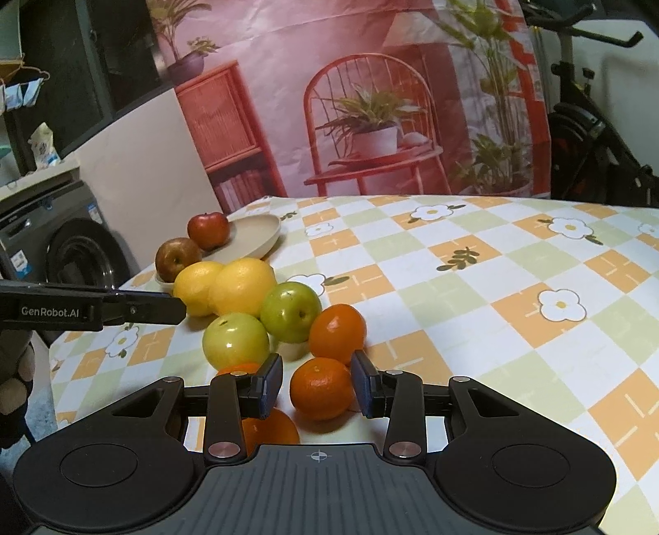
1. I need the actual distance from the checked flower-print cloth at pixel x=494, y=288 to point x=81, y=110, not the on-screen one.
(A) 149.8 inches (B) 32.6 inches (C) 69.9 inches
C
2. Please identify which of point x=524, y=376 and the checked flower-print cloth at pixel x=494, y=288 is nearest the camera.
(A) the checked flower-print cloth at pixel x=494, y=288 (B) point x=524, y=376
B
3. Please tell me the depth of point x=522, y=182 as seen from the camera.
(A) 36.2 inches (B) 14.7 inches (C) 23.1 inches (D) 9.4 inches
A
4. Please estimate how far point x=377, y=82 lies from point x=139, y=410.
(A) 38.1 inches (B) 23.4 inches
A
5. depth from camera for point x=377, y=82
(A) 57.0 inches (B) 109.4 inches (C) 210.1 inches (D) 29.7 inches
D
